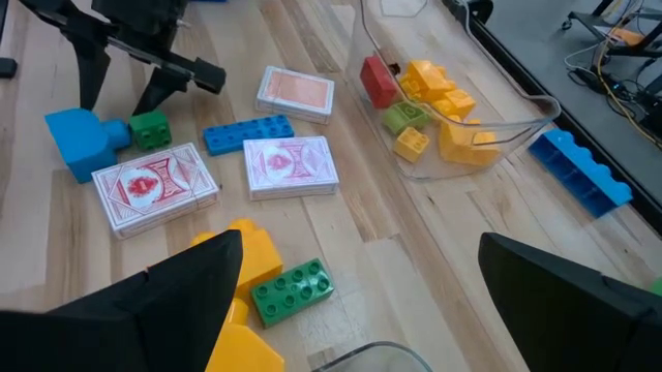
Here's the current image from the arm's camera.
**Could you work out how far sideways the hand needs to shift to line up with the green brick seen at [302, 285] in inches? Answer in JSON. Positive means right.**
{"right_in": -1.4}

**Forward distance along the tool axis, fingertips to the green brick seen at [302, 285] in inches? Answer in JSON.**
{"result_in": 5.5}

